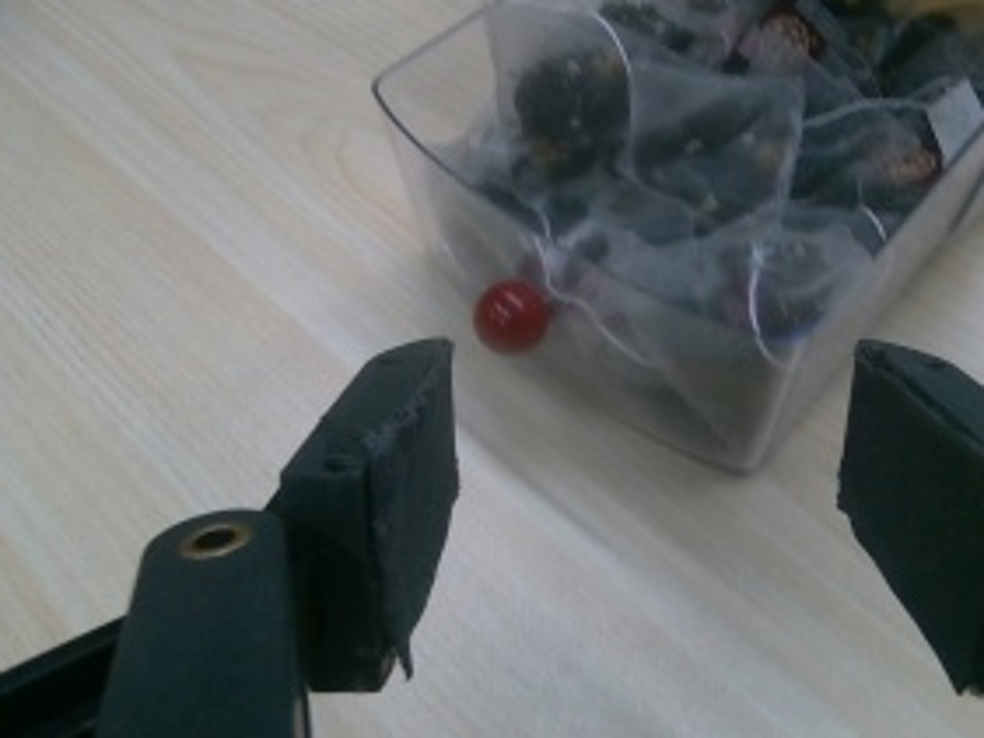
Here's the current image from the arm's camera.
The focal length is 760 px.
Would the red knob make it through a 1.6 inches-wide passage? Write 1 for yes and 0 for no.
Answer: 1
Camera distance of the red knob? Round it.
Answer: ~7 inches
